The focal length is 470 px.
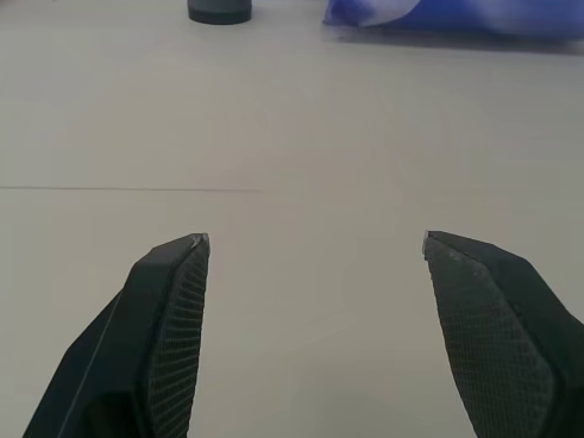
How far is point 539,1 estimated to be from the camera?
376 mm

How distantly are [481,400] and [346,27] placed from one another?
1.361 feet

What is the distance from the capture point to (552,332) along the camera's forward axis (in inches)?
2.53

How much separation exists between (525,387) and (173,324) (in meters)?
0.051

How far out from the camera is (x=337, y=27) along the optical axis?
1.428 feet

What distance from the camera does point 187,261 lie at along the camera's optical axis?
0.083 metres

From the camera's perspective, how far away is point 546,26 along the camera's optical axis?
0.383m

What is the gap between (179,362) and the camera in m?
0.074

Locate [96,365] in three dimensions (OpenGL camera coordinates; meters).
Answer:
(-0.026, -0.020, -0.063)

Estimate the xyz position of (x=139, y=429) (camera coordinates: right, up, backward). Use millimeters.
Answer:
(-20, -28, -61)

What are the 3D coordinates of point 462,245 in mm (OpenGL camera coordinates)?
(32, -5, -88)

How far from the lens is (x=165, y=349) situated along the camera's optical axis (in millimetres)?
68

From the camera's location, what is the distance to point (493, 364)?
7.3 cm

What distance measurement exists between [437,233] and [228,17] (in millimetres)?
394

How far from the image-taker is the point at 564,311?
0.223ft
